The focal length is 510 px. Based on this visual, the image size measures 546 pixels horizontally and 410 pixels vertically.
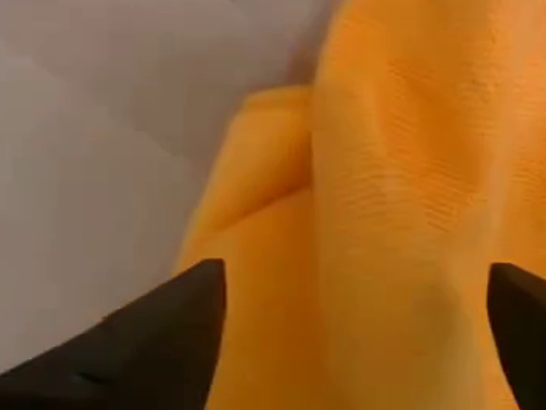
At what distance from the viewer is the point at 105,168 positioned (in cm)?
16.2

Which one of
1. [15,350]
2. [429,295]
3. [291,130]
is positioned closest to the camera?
[429,295]

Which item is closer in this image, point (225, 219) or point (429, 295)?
point (429, 295)

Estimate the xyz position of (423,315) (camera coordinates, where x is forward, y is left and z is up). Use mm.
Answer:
(117, -35, -26)

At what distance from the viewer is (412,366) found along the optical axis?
117 mm

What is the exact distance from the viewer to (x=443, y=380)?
4.58 inches

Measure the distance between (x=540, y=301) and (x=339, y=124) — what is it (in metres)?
0.064

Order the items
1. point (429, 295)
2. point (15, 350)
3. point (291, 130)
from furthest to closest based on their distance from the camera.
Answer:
point (15, 350) > point (291, 130) > point (429, 295)

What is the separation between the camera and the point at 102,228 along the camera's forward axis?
167 millimetres

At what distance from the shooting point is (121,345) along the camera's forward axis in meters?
0.068

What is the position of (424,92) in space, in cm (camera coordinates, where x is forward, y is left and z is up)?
(12.8, -3.9, 2.9)

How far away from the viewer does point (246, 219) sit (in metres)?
0.150

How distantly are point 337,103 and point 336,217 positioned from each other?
0.096 ft

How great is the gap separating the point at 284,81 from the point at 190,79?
29mm

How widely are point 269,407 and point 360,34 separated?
100mm

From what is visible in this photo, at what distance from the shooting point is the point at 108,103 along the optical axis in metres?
0.157

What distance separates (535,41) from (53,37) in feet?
0.431

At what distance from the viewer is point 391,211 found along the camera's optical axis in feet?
0.393

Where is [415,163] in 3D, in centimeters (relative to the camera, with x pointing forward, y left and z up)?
(12.4, -3.5, 1.0)

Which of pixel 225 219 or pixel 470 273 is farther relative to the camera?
pixel 225 219

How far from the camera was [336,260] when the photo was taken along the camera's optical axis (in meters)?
0.123

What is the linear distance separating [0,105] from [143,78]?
41mm

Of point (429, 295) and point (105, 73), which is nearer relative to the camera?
point (429, 295)
